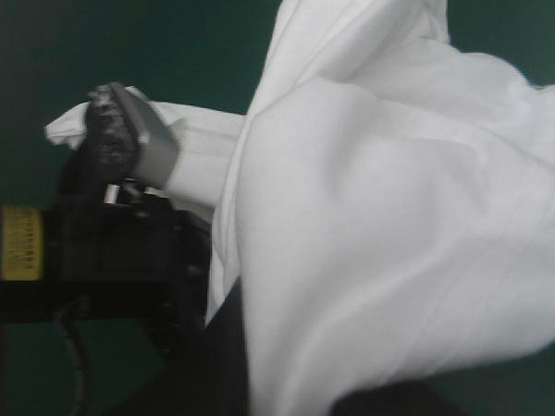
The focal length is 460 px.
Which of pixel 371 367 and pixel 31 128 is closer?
pixel 371 367

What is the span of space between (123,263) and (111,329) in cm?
21.5

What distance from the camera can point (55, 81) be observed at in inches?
21.22

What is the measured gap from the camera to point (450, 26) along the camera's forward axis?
0.27 m

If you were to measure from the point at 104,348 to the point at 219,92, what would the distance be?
0.800ft

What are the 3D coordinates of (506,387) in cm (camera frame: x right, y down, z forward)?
(11.3, 8.9, 23.1)

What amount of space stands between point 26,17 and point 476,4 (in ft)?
1.93

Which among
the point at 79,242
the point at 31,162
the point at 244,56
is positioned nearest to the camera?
the point at 79,242

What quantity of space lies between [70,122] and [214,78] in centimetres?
12.6

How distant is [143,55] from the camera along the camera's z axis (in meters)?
0.45

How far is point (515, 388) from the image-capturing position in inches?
9.00

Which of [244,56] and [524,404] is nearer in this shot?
[524,404]

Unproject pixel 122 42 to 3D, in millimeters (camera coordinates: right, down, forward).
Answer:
(-160, -171, 470)

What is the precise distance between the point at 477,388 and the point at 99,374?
313 mm

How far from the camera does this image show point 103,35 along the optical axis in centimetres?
49.4

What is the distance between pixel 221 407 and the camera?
66mm

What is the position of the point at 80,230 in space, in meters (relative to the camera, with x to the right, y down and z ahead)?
(-0.091, 0.010, 0.213)

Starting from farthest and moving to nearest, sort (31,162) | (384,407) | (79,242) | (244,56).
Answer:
(31,162) > (244,56) > (79,242) > (384,407)

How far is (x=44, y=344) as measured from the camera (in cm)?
46.8

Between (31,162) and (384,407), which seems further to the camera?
(31,162)

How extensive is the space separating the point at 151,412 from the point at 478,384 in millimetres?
220

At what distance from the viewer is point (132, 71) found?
1.489 ft

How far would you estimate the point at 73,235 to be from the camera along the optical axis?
214 millimetres
